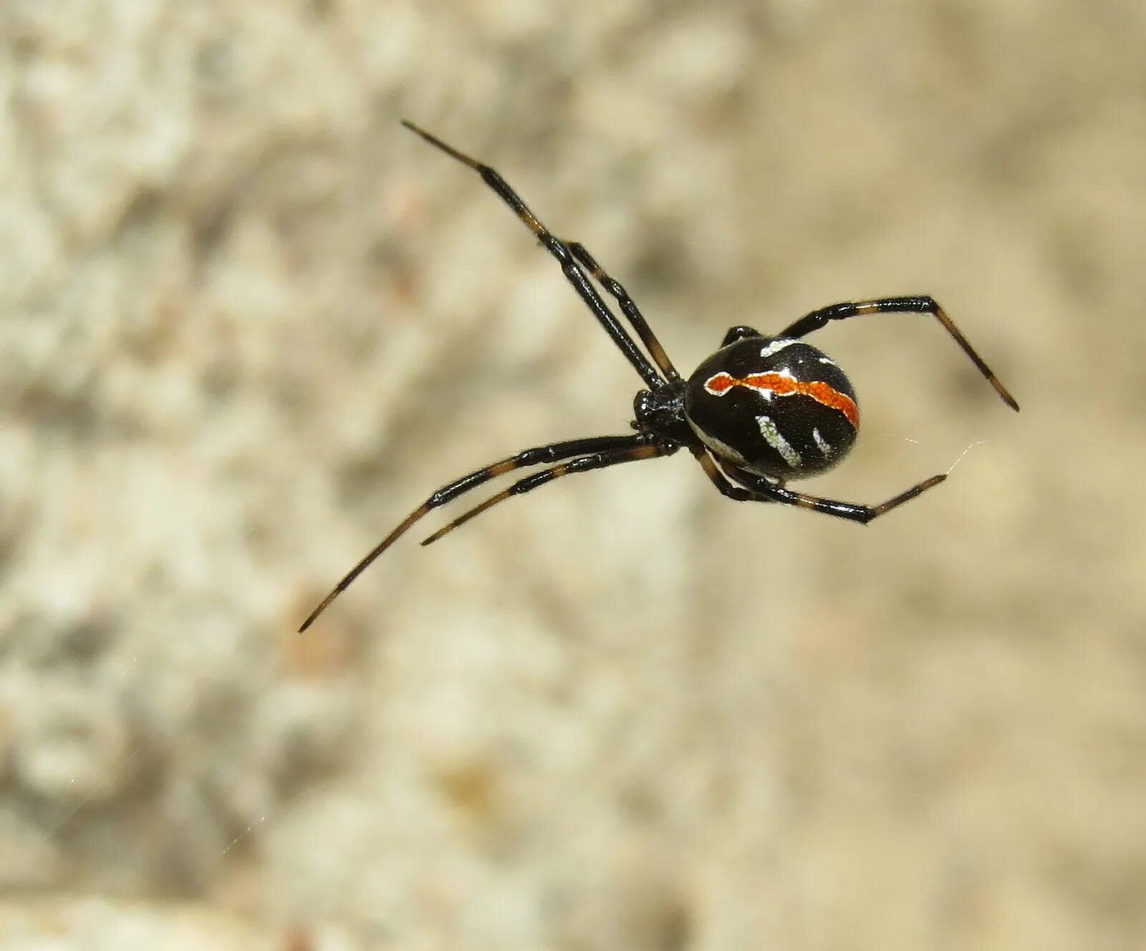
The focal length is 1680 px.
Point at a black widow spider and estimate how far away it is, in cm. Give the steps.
Position in the image: (700, 412)
Edges: (311, 613), (1010, 395)
Size in the image = √((1010 − 311)² + (613 − 395)²) = 732 px
Real size ≈ 2.6 cm
Depth = focal length × real size / size in the image = 1680 × 2.6 / 732 = 6.0 cm
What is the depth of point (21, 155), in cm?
5.9
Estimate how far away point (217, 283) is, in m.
0.068
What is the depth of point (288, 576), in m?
0.070
